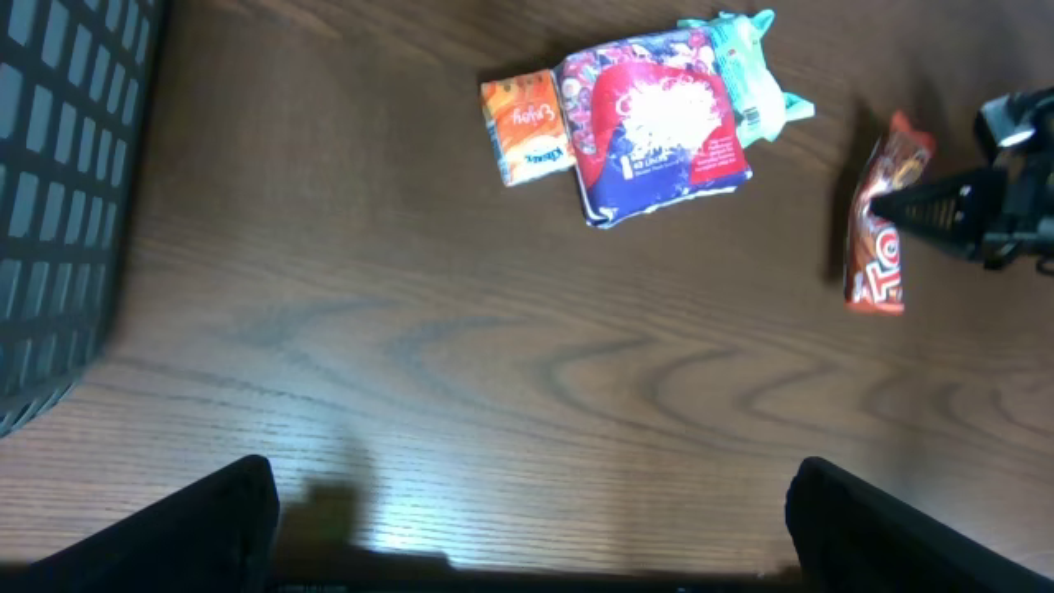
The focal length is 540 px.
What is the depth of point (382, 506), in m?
0.397
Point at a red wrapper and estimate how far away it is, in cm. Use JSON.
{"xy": [901, 155], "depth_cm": 47.7}
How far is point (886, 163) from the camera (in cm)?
47.5
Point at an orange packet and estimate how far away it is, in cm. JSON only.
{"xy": [521, 101], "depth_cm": 38.5}
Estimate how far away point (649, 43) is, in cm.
39.0
